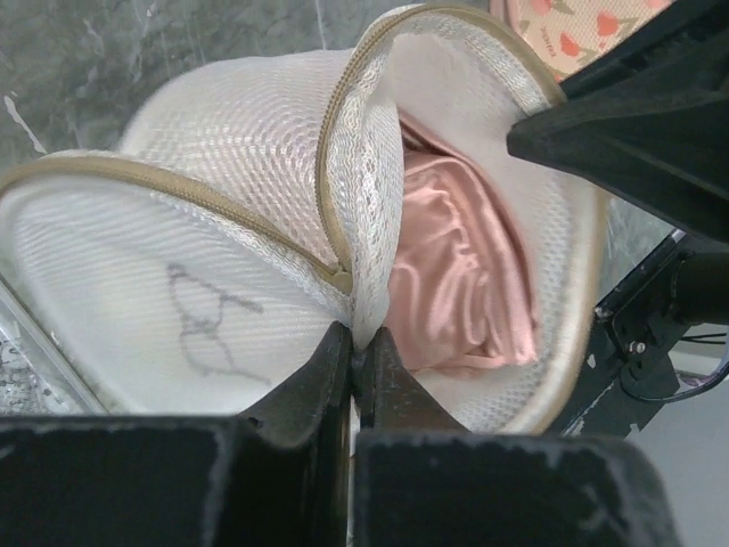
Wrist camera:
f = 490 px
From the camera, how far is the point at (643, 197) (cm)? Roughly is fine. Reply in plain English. It's 15 cm away.
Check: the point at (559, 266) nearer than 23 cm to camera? Yes.
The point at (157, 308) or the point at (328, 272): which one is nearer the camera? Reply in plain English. The point at (328, 272) sits closer.
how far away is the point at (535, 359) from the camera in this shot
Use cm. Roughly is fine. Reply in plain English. 18 cm, roughly.
